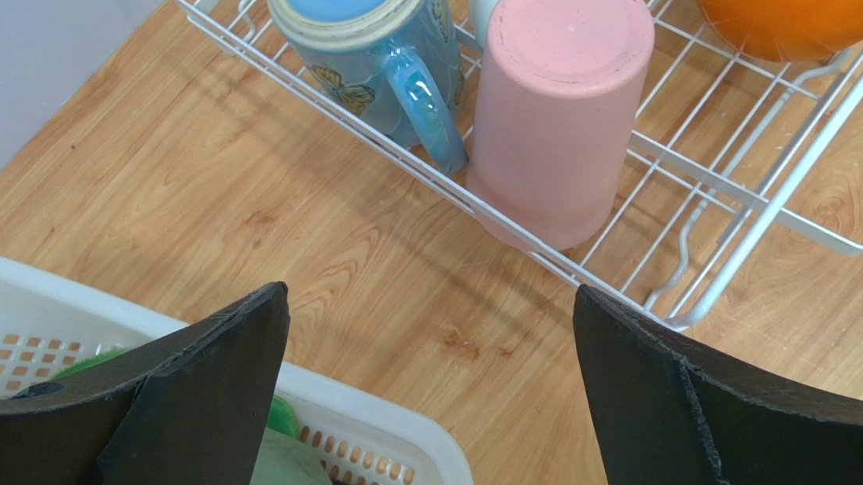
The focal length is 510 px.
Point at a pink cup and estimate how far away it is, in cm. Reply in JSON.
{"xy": [570, 24], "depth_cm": 18.7}
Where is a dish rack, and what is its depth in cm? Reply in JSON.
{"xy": [769, 136], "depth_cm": 33.4}
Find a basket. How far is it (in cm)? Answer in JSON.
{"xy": [14, 321], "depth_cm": 33.7}
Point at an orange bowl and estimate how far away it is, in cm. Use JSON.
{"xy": [794, 2], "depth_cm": 24.8}
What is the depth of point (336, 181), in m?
0.394
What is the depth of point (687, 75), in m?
0.356
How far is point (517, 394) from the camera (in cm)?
32.8
